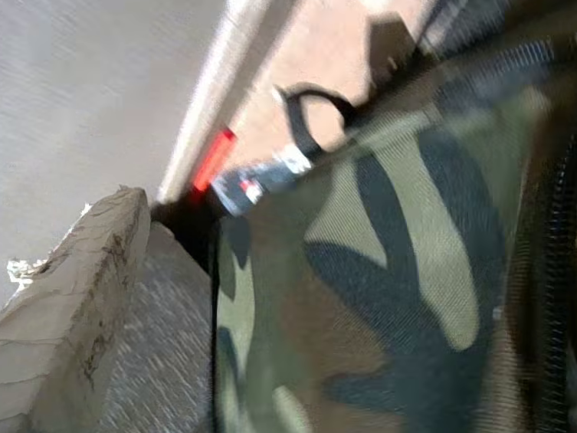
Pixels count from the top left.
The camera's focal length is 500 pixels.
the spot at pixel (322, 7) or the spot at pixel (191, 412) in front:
the spot at pixel (322, 7)
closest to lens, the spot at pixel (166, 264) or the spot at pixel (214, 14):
the spot at pixel (214, 14)
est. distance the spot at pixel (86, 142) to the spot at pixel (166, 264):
365 mm
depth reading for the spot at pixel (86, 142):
349 mm
